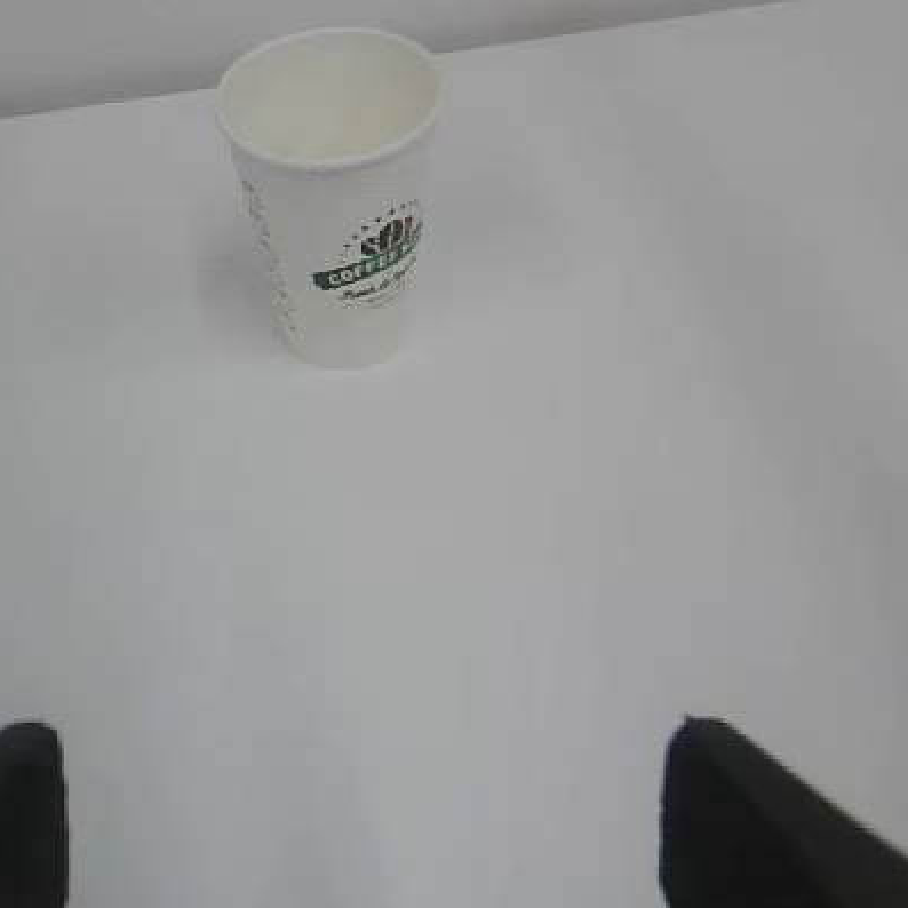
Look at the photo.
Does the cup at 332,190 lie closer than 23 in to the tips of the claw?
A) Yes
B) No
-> A)
